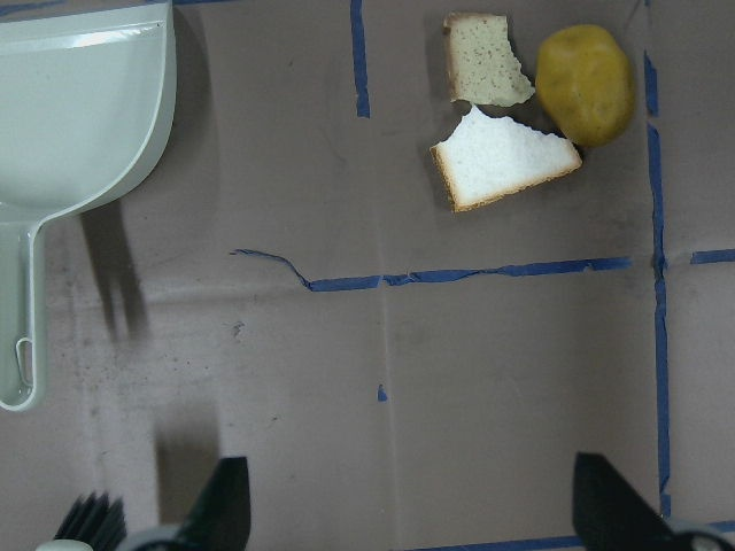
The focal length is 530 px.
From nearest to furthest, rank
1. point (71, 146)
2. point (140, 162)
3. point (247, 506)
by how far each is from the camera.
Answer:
point (247, 506) → point (140, 162) → point (71, 146)

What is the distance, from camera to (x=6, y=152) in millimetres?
428

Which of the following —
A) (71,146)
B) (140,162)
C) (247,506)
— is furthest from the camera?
(71,146)

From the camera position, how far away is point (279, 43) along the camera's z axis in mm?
428

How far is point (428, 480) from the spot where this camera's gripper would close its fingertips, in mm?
321

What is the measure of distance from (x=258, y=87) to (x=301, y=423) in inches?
10.96

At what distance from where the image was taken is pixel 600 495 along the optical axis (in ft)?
0.422

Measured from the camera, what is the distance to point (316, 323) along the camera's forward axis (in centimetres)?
44.5

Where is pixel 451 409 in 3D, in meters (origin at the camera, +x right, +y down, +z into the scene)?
(0.069, 0.113, 0.452)

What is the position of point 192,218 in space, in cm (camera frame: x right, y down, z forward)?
(-14.5, -4.7, 43.7)

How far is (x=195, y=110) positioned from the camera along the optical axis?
1.414 feet

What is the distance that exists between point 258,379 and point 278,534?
0.136 m

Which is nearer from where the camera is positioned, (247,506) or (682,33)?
(247,506)

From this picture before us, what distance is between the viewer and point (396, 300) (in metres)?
0.445

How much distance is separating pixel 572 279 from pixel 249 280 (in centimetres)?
26.8

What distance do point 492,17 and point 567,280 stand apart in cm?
22.0

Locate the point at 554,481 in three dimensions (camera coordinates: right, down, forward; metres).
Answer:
(0.158, 0.177, 0.458)

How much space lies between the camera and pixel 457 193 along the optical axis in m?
0.423

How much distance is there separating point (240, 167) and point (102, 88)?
0.125 m

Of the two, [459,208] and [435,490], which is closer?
[459,208]

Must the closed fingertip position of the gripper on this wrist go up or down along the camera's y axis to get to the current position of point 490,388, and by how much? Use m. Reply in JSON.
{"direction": "down", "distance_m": 0.038}

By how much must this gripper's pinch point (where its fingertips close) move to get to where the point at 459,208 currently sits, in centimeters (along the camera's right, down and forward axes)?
(6.0, -11.1, 26.6)

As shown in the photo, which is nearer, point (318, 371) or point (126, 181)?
point (126, 181)

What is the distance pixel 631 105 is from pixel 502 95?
94 mm

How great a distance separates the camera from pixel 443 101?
1.420ft

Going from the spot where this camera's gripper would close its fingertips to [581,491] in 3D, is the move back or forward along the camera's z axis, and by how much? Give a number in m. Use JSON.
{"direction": "back", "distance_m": 0.020}

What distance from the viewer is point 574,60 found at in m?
0.388
